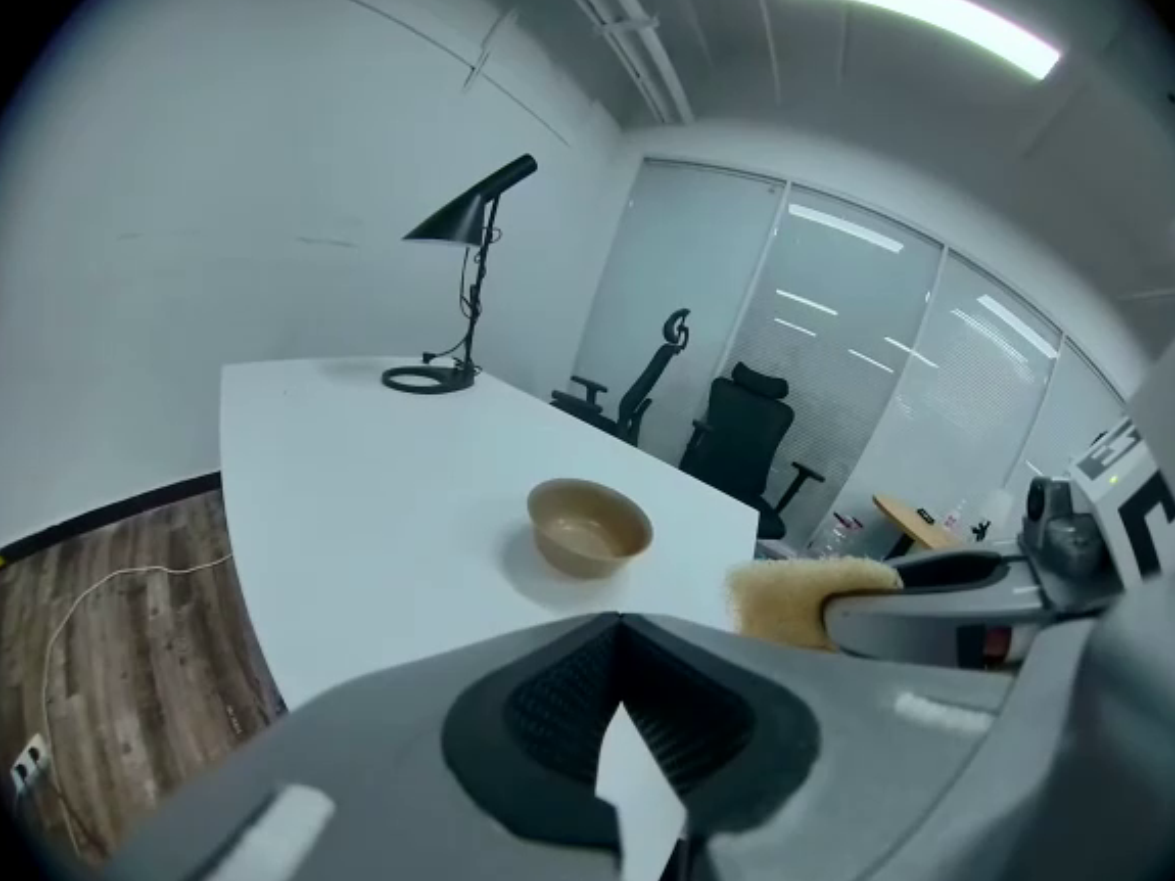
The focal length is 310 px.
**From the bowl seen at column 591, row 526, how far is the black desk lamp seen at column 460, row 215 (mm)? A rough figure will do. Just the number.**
591

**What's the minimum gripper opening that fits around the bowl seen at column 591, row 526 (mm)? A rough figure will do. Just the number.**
108

